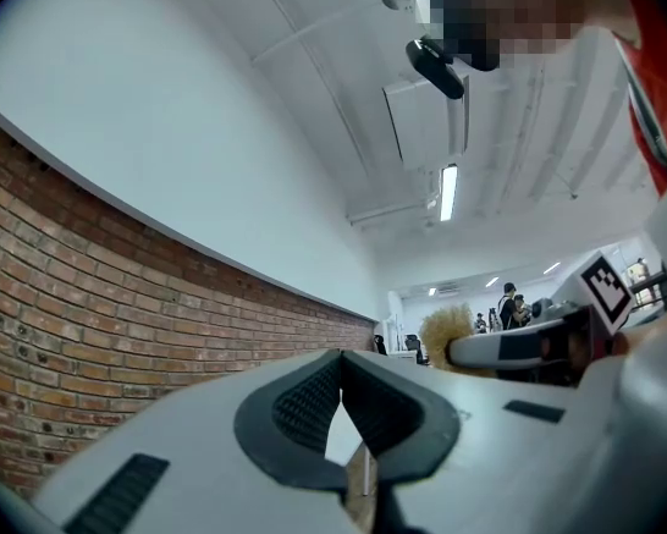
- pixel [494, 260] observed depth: 3.12 m
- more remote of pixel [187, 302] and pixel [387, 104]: pixel [387, 104]
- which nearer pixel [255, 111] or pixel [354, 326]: pixel [255, 111]
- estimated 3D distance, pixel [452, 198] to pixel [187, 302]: 3.13 m
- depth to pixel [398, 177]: 2.58 m
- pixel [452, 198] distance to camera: 2.32 m
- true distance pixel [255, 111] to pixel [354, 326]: 2.77 m
